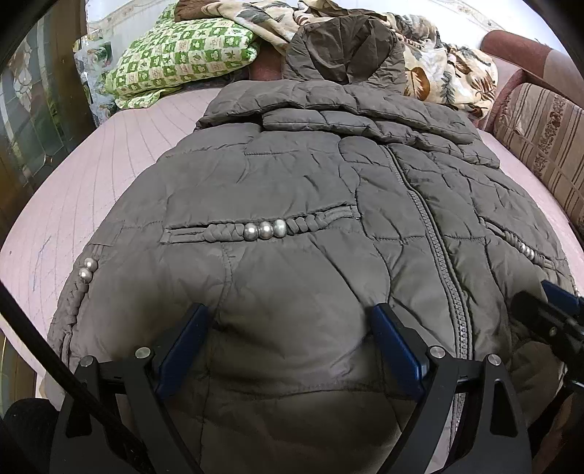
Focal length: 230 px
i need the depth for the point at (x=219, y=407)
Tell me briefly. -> It's about 7.9 cm away.
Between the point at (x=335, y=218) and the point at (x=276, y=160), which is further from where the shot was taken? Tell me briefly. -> The point at (x=276, y=160) is further away.
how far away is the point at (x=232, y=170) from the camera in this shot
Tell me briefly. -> Somewhere near 18.1 cm.
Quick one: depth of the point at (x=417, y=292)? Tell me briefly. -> Roughly 11.1 cm.
